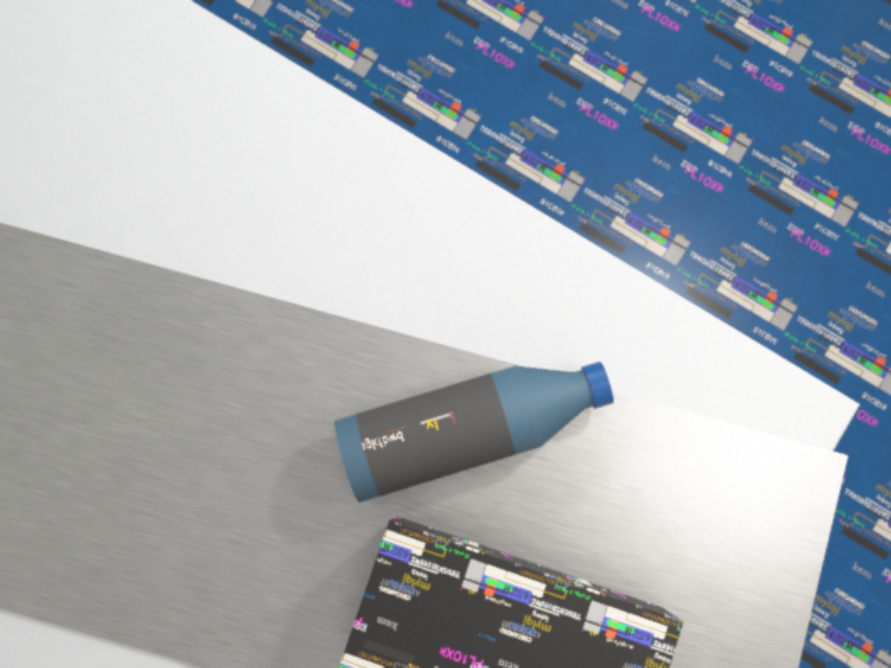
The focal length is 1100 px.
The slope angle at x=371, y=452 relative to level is 1 degree.
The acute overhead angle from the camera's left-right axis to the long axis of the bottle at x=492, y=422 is 17 degrees.
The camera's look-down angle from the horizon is 83 degrees.
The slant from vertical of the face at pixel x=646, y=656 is 90 degrees.
